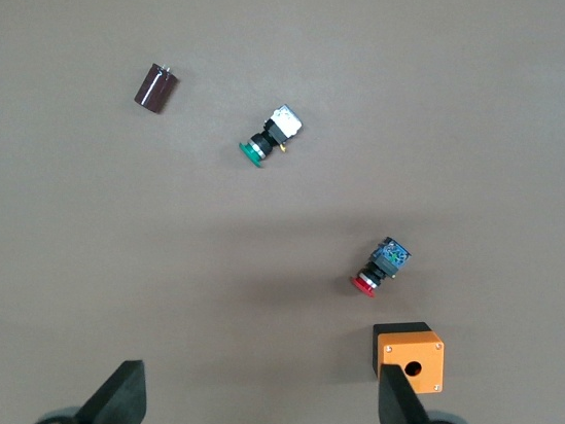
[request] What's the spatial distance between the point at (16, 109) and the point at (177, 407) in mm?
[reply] ~458 millimetres
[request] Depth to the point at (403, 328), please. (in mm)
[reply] ~543 millimetres
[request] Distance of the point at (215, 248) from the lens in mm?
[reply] ~538 millimetres
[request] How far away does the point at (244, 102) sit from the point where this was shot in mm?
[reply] ~510 millimetres
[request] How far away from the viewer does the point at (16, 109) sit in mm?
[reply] ~511 millimetres
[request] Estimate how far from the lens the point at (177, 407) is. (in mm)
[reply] ~575 millimetres
